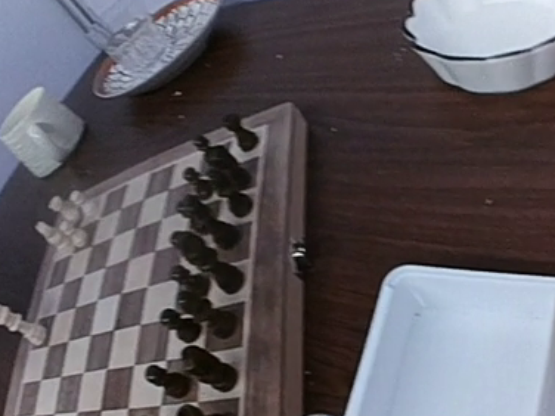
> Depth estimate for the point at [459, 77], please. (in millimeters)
It's roughly 329 mm from the lens.
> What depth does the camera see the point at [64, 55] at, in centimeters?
It's 86.9 cm away.
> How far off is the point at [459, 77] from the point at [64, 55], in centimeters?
Straight line: 78.5 cm.
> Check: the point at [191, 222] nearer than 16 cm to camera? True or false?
False.
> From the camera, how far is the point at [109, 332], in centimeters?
The point at [109, 332] sits about 35.3 cm away.
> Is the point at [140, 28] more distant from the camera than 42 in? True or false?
False.
